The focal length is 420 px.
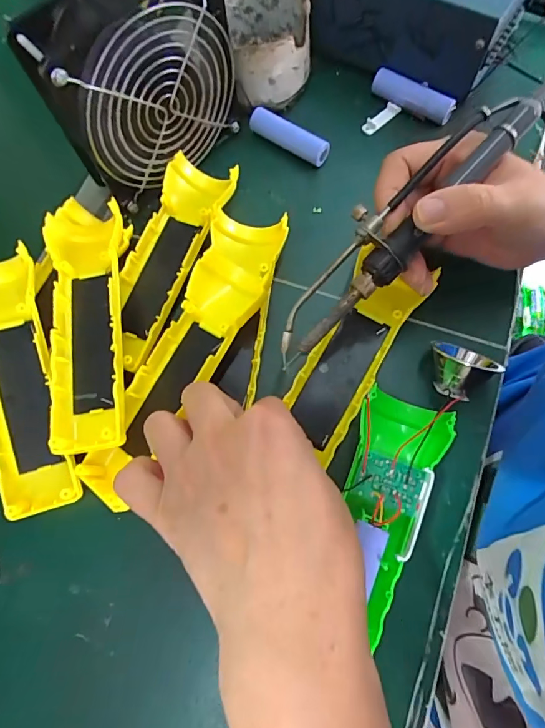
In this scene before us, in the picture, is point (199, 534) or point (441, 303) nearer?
point (199, 534)

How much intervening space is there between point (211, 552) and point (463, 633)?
0.213 m

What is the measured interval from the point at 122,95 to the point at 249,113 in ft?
0.423

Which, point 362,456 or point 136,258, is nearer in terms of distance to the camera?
point 362,456

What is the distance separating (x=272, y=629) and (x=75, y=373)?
0.195 meters

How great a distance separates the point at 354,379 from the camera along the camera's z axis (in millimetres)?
373

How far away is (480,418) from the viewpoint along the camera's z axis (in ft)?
0.864

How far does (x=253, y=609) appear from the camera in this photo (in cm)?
14.4

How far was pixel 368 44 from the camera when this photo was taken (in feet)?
1.080

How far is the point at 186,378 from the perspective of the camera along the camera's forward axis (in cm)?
27.5

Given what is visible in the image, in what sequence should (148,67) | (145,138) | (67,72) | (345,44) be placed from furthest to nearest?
(345,44) → (145,138) → (148,67) → (67,72)

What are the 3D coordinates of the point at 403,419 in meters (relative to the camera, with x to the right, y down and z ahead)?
(0.081, 0.034, 0.261)

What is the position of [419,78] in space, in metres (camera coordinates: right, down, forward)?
(0.116, -0.225, 0.332)

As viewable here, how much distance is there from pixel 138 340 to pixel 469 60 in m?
0.310

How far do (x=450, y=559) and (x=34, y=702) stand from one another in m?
0.245

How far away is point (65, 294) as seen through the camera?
27.3cm

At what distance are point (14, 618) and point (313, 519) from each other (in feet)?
0.675

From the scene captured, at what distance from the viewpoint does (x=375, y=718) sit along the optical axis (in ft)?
0.411

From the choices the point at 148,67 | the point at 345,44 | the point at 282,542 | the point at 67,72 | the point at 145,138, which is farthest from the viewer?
the point at 345,44

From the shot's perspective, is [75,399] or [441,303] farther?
[441,303]

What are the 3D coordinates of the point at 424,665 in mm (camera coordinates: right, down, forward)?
(82, 161, 225)

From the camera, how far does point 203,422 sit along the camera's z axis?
19.9cm

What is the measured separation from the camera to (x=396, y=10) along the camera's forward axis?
0.297 meters
